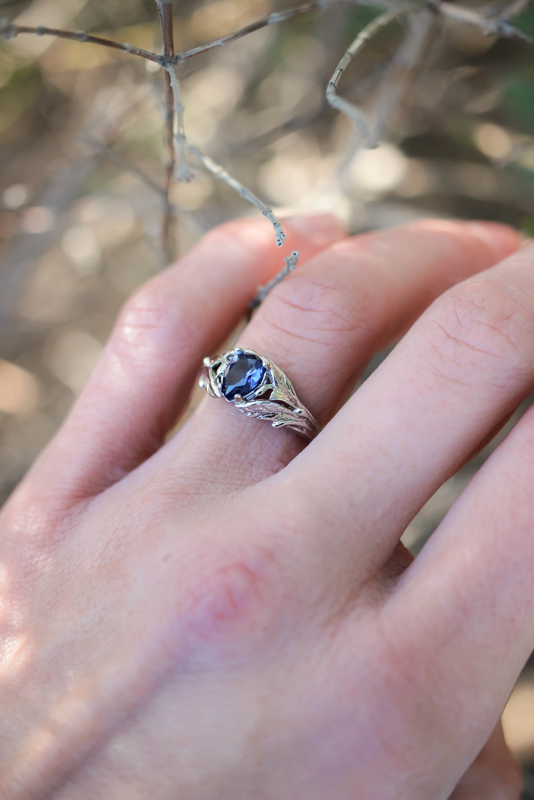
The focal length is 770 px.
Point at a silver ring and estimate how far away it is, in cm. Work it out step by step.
Pixel: (258, 390)
Edges: (205, 358), (320, 429)
Apparent size = √((320 - 205)² + (429 - 358)²) = 135 px
Real size ≈ 1.9 cm
Distance from the camera = focal length · real size / apparent size = 770 · 1.9 / 135 = 10.8 cm
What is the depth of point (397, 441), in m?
0.10
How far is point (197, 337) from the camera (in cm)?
12.5
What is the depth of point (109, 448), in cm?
12.4
